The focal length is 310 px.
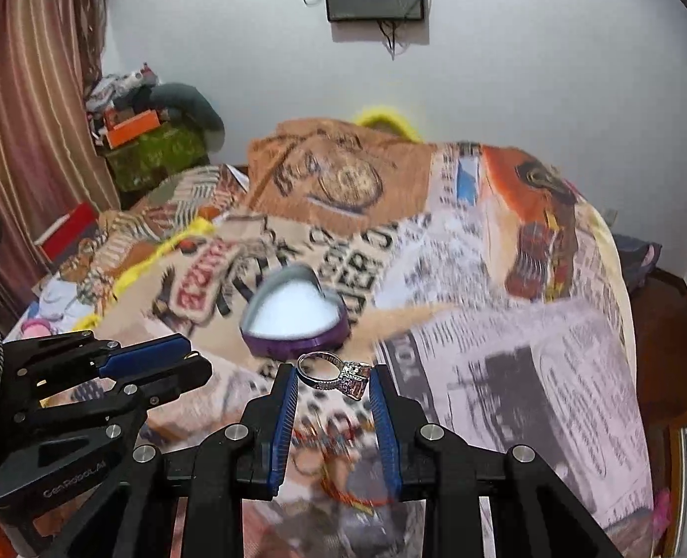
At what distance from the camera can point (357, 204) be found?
1.862 feet

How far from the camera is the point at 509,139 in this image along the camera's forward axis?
1.108 m

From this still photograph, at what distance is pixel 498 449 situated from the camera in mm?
176

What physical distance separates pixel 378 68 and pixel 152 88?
110.8 centimetres

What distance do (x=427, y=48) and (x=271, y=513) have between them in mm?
1427

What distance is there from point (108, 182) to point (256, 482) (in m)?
1.955

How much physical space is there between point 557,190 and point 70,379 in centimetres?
74.1

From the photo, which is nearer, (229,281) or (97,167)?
(229,281)

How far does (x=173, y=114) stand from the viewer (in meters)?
1.235

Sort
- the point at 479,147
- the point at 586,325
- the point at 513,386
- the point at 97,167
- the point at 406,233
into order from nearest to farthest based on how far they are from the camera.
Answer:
the point at 513,386 < the point at 586,325 < the point at 406,233 < the point at 479,147 < the point at 97,167

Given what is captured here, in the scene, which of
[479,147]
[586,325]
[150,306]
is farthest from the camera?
[479,147]

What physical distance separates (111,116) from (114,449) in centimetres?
176.5

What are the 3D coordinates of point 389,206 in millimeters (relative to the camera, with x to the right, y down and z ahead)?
(89, -140, 574)

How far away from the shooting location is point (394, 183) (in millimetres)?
609

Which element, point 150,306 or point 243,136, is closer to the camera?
point 150,306

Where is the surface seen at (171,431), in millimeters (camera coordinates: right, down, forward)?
(-148, 131, 212)

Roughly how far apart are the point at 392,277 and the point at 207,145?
5.687 ft

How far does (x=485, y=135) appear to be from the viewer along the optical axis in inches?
44.91

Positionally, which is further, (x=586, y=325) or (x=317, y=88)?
(x=317, y=88)

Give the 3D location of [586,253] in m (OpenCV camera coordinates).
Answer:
(0.415, -0.051, 0.400)

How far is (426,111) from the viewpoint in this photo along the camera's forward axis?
46.00 inches

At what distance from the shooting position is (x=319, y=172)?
1.874 ft

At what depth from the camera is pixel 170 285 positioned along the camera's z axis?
34.1 centimetres
